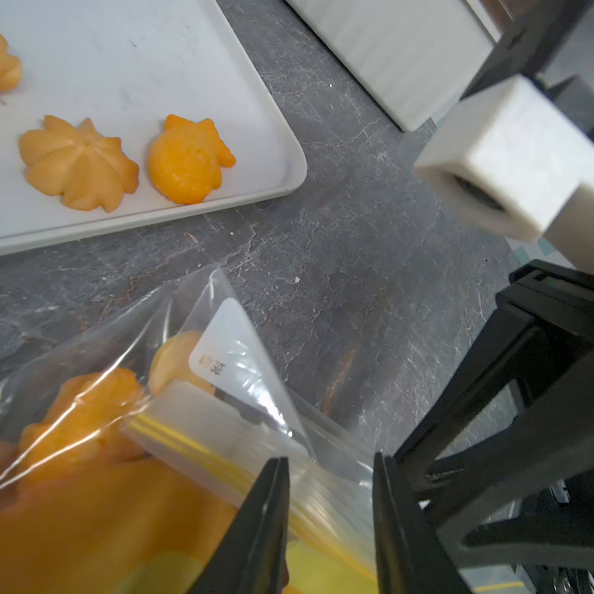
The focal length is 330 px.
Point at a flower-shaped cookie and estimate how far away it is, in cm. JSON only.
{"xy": [80, 166], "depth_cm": 14.0}
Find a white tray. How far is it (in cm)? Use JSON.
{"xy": [123, 63], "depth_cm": 18.7}
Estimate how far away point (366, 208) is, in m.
0.294
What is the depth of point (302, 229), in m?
0.230
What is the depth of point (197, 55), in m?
0.229
